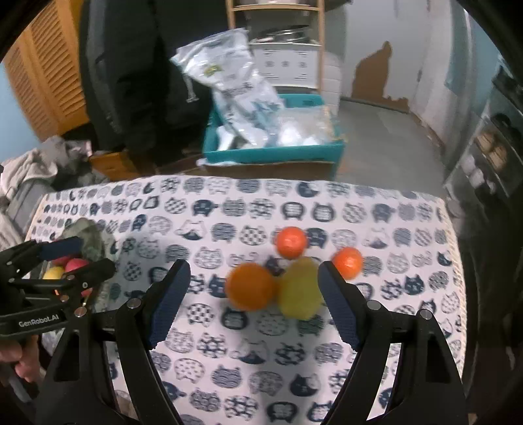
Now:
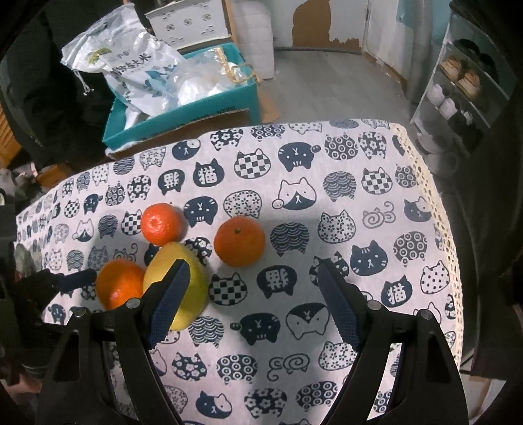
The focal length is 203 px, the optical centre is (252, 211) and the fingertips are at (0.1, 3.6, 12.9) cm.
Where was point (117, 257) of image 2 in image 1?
[234, 260]
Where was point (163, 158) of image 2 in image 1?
[287, 191]
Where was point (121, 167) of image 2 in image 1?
[244, 186]
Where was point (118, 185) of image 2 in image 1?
[239, 200]
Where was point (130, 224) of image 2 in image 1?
[250, 235]
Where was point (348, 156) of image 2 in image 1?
[410, 218]
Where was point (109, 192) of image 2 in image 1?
[228, 203]
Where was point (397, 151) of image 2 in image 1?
[438, 218]
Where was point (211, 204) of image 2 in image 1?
[322, 235]
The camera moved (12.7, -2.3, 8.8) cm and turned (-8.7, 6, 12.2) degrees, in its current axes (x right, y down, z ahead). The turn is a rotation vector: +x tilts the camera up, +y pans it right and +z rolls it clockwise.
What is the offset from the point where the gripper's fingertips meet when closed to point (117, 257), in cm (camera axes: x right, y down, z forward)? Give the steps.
Match in image 1: (234, 260)
Lens distortion: too large to triangulate
Depth ≈ 21.6 cm
Right of the camera ≈ -17.7 cm
Down from the camera ≈ 6.0 cm
Offset = (right, down, depth) - fingertips = (-17.7, 6.0, 21.6) - (0.1, 3.6, 12.9) = (-17.8, 2.4, 8.7) cm
Between the fingers? no
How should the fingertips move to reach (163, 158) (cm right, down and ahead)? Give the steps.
Match in image 1: (287, 191)
Lens distortion: too large to triangulate
Depth ≈ 23.9 cm
Right of the camera ≈ -11.6 cm
Down from the camera ≈ -6.9 cm
Offset = (right, down, depth) - fingertips = (-11.6, -6.9, 23.9) - (0.1, 3.6, 12.9) = (-11.7, -10.5, 11.0) cm
Between the fingers? no
